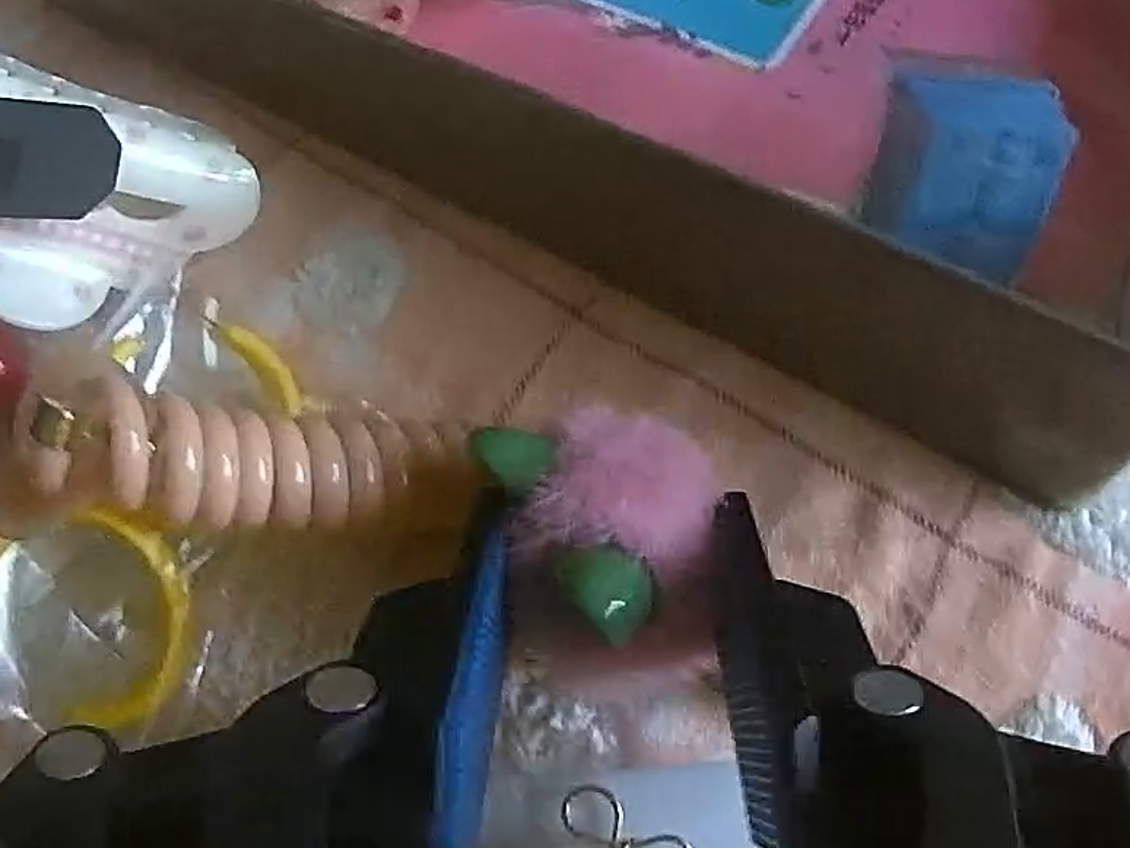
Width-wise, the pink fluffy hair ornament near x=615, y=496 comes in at 28 mm.
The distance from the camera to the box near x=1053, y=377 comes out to 122 mm.
